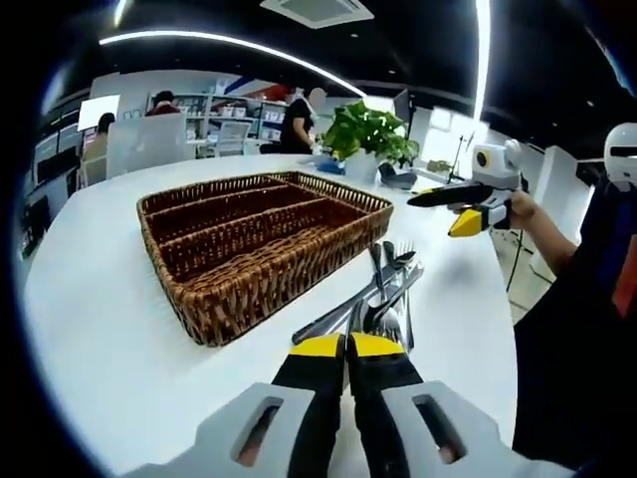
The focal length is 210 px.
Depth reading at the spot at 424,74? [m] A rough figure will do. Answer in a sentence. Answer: It's 2.6 meters away.
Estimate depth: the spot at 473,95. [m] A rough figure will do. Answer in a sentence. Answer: Its depth is about 2.6 meters.
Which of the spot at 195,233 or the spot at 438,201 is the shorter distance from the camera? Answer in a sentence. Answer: The nearer one is the spot at 195,233.
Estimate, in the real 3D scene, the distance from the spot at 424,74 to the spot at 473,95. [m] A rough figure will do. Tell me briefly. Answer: approx 1.0 meters
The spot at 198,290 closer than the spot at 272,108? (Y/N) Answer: Y
